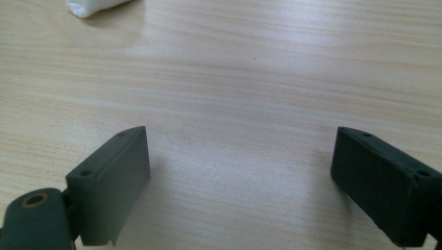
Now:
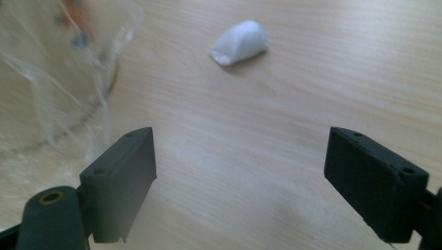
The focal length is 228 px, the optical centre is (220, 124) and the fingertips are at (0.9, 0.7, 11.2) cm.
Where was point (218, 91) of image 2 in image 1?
[76, 47]
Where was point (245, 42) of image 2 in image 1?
out of view
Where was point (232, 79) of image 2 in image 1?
[96, 32]
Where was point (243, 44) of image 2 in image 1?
out of view
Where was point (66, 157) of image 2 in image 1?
out of view
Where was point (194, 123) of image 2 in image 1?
[41, 88]
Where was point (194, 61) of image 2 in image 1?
[48, 19]
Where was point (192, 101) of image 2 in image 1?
[41, 64]
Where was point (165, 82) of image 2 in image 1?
[5, 47]
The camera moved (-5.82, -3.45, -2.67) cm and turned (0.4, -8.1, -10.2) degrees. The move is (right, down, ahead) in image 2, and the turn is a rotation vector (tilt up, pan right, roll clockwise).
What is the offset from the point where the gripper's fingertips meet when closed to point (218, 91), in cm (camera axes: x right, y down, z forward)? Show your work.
Same point in image 1: (76, 47)
Lens distortion: small
Without the rotation = (76, 47) rotated by (-0.4, 8.1, 10.2) degrees = (132, 34)
Parallax in x = 132 − 218 = -86 px
Pixels from centre = 132 − 220 = -88 px
Depth = (focal length × move right − pixels from centre × move ahead) ÷ parallax = (228 × (-5.82) − (-88) × (-2.67)) ÷ (-86) = (-1326.96 − 234.96) ÷ (-86) = -1561.92 ÷ (-86) = 18.2 cm
Right of the camera = (x − centre x) × depth ÷ focal length = (218 − 220) × 18.2 ÷ 228 = -0.2 cm
Down from the camera = (y − centre y) × depth ÷ focal length = (91 − 124) × 18.2 ÷ 228 = -2.6 cm
Offset = (right, down, depth) − fingertips = (-0.2, -2.6, 18.2) − (0.9, 0.7, 11.2) = (-1.1, -3.3, 7.0) cm
Between the fingers? no
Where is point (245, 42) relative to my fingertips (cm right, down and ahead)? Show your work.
Same point in image 1: out of view, so can't triangulate
Depth ≈ 17.8 cm
Right of the camera = (x − centre x) × depth ÷ focal length = (245 − 220) × 17.8 ÷ 228 = 2.0 cm
Down from the camera = (y − centre y) × depth ÷ focal length = (42 − 124) × 17.8 ÷ 228 = -6.4 cm
Offset = (right, down, depth) − fingertips = (2.0, -6.4, 17.8) − (0.9, 0.7, 11.2) = (1.1, -7.1, 6.6) cm
Between the fingers? no
